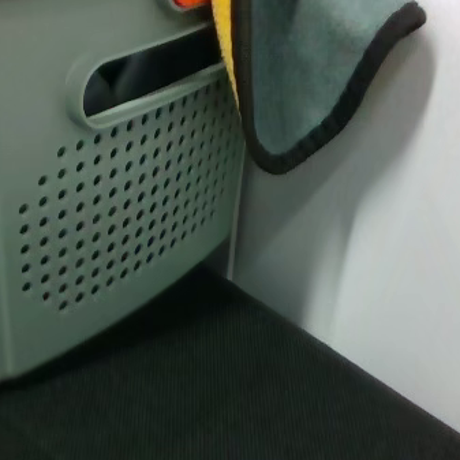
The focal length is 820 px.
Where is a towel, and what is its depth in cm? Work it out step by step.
Position in the image: (309, 22)
Edge pixels: (227, 67), (423, 21)
Apparent span = √((423 - 227)² + (67 - 21)²) = 201 px
Real span ≈ 8.7 cm
Depth = focal length · real span / apparent span = 820 · 8.7 / 201 = 35.5 cm
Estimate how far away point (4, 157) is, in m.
0.326
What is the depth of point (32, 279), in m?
0.370
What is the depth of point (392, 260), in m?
0.441
